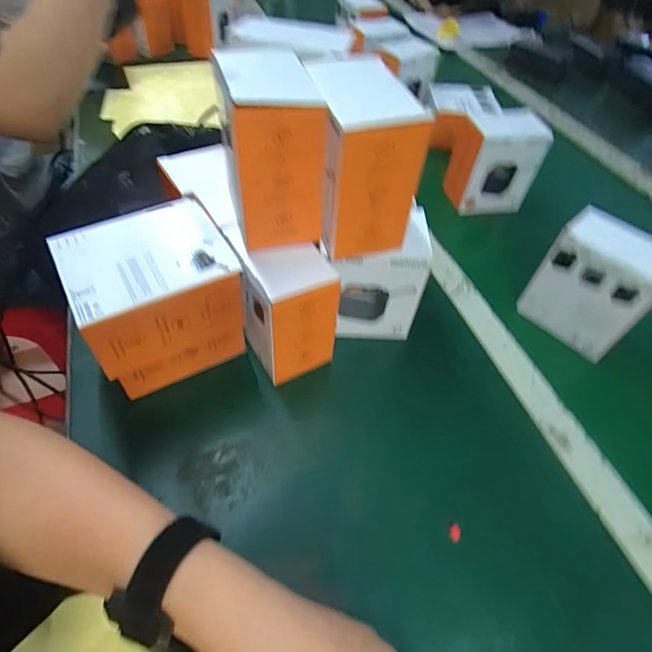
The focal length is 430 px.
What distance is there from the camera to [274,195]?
0.322m

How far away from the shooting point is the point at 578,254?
415 millimetres

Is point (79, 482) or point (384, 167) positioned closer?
point (79, 482)

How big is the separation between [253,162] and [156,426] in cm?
27.4

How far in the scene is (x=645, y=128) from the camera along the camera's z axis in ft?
2.828

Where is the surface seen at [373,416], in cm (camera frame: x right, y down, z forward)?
(4.4, 8.4, 39.6)

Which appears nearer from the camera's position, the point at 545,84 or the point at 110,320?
the point at 110,320

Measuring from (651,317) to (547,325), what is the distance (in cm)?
19.1

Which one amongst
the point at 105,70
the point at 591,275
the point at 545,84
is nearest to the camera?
the point at 591,275

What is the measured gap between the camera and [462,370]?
421 millimetres

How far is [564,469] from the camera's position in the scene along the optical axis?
0.368 meters

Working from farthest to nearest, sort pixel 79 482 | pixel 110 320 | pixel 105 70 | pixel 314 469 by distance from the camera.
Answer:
pixel 105 70
pixel 314 469
pixel 110 320
pixel 79 482

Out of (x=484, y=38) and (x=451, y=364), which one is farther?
(x=484, y=38)

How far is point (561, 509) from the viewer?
0.348m

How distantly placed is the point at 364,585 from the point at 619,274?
1.147 ft

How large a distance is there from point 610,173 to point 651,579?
636mm

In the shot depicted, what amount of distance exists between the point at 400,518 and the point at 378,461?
4.9 cm

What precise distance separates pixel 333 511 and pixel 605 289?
0.327 metres

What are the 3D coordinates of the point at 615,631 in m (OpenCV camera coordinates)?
(0.201, 0.213, 0.298)

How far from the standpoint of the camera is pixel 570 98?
3.079 ft

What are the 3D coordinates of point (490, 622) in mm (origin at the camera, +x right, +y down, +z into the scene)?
(113, 204, 295)

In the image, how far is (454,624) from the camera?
29.3cm

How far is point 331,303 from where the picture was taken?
353 mm
